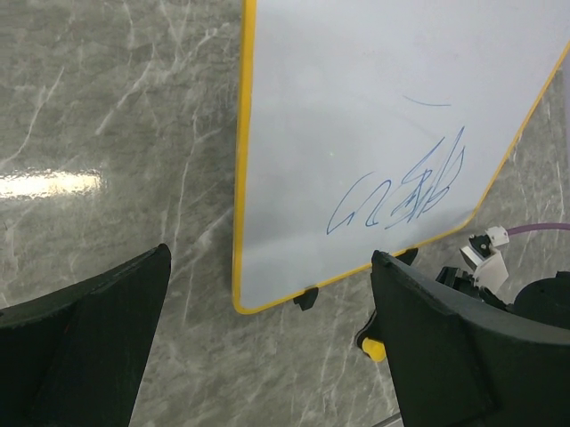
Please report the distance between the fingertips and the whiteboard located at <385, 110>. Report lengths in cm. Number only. 16.4
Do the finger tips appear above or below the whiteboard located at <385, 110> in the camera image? below
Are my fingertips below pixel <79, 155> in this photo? yes
